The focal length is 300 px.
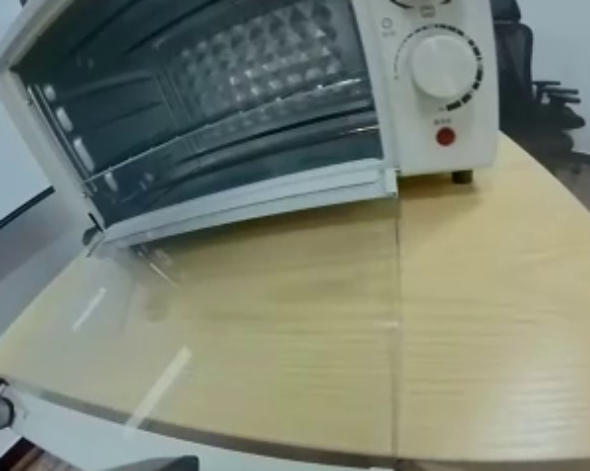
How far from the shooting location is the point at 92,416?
0.137 m

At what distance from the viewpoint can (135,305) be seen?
223 mm

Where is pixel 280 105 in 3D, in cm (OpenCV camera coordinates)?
(-1.1, -9.7, 22.5)

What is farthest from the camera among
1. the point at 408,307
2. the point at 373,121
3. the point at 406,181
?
the point at 406,181

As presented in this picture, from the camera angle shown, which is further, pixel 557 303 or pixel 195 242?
pixel 195 242

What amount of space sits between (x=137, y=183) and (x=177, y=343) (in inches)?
7.78

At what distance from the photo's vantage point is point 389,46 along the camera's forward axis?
0.174 m

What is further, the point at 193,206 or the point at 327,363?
the point at 193,206

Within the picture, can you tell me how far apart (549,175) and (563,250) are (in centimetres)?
11.6

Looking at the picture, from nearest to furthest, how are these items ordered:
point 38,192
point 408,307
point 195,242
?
point 408,307 → point 195,242 → point 38,192

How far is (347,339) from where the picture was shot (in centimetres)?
13.2

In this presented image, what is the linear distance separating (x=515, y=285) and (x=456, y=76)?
12.4 cm

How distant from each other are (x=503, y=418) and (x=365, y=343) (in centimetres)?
6.6

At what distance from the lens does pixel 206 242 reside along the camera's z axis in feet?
0.900

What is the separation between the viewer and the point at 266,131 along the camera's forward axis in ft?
0.788

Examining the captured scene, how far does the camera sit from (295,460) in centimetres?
9.1

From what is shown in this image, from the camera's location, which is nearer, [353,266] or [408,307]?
[408,307]

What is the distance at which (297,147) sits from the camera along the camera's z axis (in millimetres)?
242

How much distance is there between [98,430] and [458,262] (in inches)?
8.93

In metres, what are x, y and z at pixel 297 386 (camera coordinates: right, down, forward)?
(0.001, 0.065, 0.118)

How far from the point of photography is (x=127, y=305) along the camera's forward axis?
0.229m

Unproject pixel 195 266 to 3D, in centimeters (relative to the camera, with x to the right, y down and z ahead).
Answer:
(-8.4, 2.4, 24.4)

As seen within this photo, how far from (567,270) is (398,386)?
11.4 centimetres
